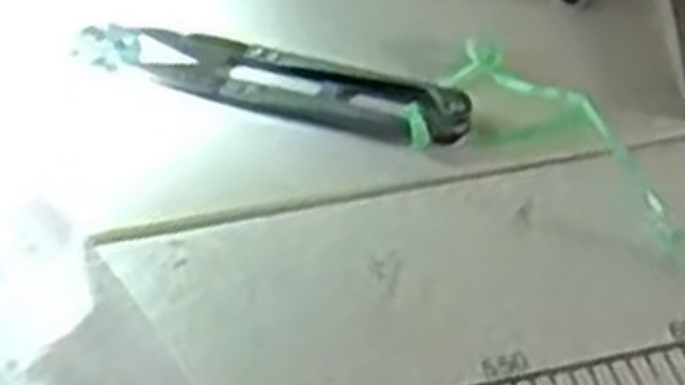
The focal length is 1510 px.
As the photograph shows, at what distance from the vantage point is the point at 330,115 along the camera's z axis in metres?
0.414

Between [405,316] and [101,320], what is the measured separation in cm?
7.5

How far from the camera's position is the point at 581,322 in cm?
37.4

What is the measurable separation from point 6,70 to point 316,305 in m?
0.120

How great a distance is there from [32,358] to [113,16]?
13.1cm

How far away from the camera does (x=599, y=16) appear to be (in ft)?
1.475

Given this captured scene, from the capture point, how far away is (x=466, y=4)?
1.493ft

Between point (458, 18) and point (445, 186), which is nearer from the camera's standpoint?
point (445, 186)

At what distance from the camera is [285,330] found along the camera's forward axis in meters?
0.368

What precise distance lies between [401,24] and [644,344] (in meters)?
0.133

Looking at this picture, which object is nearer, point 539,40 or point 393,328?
point 393,328

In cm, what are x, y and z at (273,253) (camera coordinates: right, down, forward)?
(-1.8, 1.6, 38.6)

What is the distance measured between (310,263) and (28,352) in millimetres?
74

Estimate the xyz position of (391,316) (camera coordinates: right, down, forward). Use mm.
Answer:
(12, 31, 373)

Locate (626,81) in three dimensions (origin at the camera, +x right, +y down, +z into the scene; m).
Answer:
(0.082, -0.032, 0.435)

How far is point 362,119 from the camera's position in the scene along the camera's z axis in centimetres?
41.3

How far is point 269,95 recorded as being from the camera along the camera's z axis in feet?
1.371

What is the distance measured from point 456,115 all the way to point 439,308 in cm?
6.1

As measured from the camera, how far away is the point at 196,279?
0.377 meters

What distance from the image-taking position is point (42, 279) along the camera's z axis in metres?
0.368
